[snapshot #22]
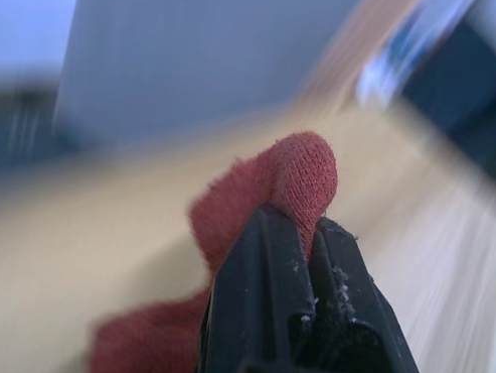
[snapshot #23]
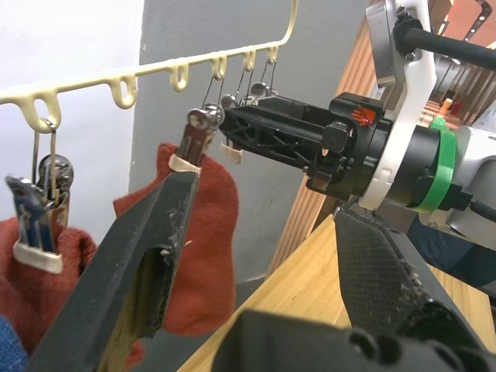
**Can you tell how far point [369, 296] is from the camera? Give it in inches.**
2.9

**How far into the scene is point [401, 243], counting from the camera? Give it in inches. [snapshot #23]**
3.0

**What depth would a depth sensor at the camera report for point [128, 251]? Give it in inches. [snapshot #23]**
2.4

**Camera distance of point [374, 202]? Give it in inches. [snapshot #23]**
6.3

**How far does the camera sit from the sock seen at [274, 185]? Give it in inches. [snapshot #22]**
3.7

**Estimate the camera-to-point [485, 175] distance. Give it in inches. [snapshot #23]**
5.6

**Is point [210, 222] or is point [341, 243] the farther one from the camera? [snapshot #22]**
point [210, 222]

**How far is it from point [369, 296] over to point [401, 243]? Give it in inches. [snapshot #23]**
0.6

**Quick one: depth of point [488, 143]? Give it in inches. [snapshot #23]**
5.7

